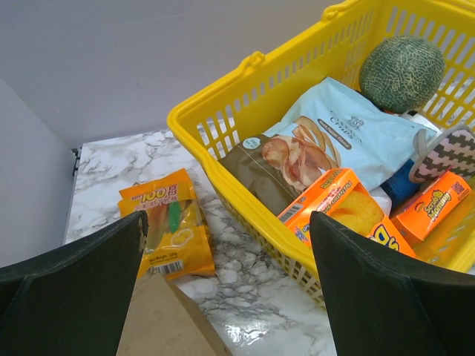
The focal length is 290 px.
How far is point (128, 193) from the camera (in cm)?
49.8
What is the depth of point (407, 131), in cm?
41.2
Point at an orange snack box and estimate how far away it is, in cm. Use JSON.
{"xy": [338, 204], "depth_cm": 30.3}
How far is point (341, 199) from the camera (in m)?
0.304
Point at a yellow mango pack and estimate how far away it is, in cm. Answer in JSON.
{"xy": [167, 231], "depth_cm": 44.8}
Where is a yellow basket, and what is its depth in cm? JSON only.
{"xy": [216, 170], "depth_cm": 29.2}
